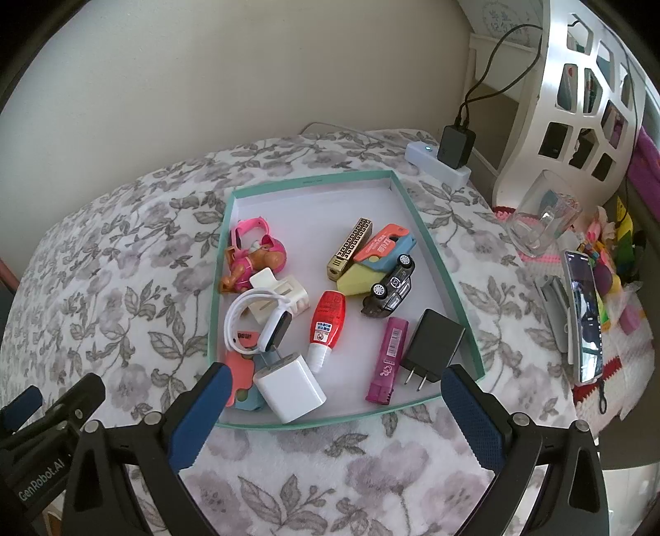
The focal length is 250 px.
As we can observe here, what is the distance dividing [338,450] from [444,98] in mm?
669

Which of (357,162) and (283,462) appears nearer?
(283,462)

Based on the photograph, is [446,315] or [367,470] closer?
[367,470]

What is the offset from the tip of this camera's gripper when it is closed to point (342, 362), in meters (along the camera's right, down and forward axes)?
(0.006, 0.027, 0.088)

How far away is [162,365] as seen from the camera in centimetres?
21.7

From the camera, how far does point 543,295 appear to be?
0.246m

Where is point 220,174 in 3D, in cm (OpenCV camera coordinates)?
(-20.5, -21.0, 39.1)

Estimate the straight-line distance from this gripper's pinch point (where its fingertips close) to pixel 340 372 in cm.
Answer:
9.0

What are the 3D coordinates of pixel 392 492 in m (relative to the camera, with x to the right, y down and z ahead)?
(0.047, 0.165, 0.155)

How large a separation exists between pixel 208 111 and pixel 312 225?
0.400 metres

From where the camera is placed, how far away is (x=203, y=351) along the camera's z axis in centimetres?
22.7

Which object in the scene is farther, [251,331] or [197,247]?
[197,247]

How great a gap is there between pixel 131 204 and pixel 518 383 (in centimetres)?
69.6

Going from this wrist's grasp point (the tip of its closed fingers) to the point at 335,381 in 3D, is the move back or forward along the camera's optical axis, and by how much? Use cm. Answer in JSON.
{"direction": "forward", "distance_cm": 7.9}

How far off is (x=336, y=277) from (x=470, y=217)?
22.4cm

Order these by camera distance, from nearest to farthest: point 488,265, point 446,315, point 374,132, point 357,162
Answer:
point 446,315 → point 488,265 → point 357,162 → point 374,132

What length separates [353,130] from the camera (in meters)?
0.433

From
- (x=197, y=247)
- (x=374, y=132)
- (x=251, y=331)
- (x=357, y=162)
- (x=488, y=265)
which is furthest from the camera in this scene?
(x=374, y=132)

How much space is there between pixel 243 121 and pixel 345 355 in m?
0.518

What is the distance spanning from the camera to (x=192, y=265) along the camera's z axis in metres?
0.285

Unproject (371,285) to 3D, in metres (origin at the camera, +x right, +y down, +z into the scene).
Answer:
(0.035, -0.005, 0.237)

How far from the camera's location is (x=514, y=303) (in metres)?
0.241

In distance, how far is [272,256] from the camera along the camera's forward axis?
0.775 ft

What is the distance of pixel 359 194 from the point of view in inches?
13.11

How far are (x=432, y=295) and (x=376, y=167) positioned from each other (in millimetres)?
244

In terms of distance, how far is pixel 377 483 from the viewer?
16.1 centimetres

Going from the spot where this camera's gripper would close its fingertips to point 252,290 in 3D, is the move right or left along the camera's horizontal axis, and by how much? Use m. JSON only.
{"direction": "left", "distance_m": 0.067}
